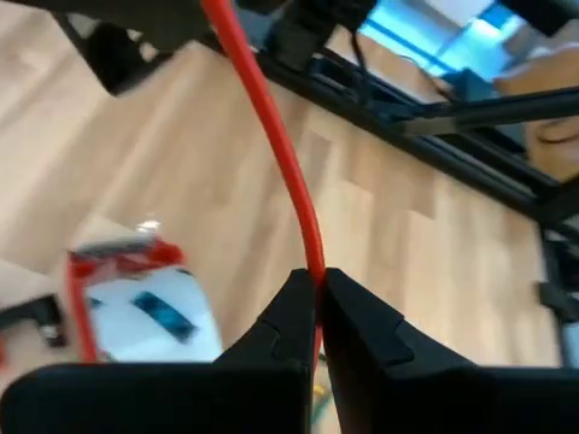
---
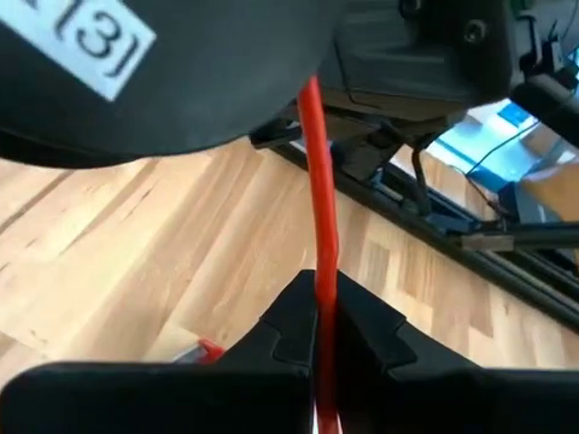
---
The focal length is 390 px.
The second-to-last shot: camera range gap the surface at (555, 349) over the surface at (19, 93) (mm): 110
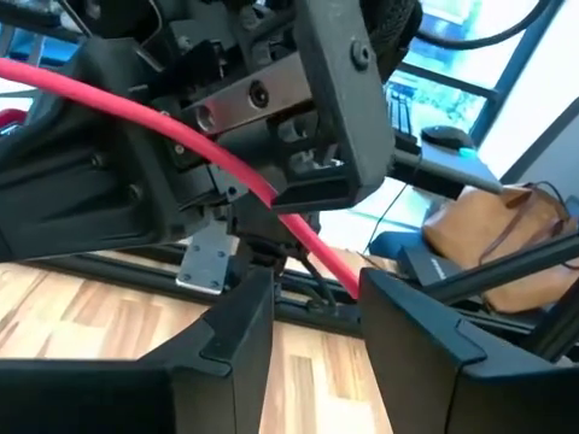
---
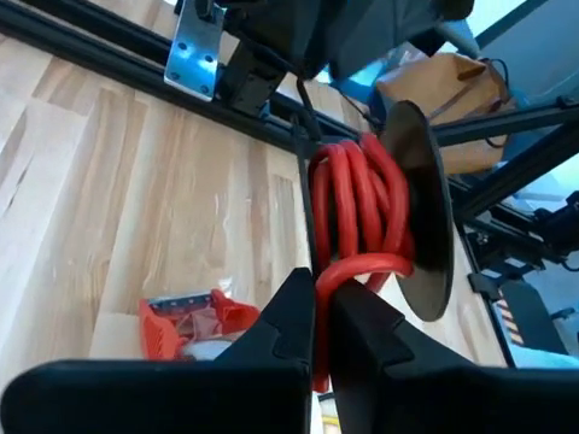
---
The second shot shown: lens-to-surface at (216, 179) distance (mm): 366
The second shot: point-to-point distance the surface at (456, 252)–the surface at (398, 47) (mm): 386
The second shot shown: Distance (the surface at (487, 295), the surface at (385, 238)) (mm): 137
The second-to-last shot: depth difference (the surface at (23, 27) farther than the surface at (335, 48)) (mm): 1303
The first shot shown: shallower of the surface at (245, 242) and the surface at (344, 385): surface at (344, 385)
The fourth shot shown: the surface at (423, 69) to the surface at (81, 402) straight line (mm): 1357
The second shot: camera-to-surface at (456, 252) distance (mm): 442
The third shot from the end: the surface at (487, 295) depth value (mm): 441
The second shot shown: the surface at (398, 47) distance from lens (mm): 100
